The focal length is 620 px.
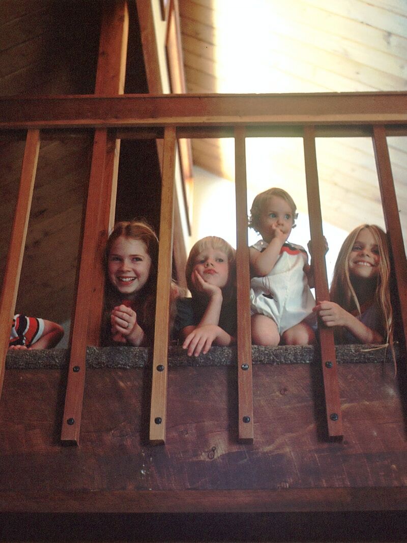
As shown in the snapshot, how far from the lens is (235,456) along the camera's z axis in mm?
1363

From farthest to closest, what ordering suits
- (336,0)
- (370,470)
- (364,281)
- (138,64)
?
1. (336,0)
2. (138,64)
3. (364,281)
4. (370,470)

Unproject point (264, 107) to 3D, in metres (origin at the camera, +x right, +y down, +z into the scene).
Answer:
(0.18, -0.48, 1.79)

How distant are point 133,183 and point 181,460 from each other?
190 cm

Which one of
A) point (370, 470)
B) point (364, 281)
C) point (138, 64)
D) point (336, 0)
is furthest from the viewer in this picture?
point (336, 0)

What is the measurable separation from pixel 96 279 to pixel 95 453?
1.53ft

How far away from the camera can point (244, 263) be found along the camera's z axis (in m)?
1.55

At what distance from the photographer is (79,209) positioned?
142 inches

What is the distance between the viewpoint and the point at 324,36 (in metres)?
3.54

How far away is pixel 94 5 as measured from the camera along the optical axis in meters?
2.68

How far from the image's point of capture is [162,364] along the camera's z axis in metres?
1.42

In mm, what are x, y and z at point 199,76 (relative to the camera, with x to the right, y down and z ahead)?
(-28, -1412, 4465)

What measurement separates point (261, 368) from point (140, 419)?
305 mm

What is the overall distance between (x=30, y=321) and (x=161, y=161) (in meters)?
1.19

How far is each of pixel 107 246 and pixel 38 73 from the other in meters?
1.46

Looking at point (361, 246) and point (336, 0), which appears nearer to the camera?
point (361, 246)

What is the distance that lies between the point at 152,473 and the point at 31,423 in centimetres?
30

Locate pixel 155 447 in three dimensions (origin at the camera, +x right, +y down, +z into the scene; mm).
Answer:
(-106, 393, 1378)

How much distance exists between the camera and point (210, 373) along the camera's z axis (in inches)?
57.0

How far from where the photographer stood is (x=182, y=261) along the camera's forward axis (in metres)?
3.94

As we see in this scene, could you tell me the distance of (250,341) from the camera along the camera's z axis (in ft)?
4.76

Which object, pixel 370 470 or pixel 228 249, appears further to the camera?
pixel 228 249

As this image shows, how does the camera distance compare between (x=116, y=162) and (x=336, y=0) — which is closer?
(x=116, y=162)
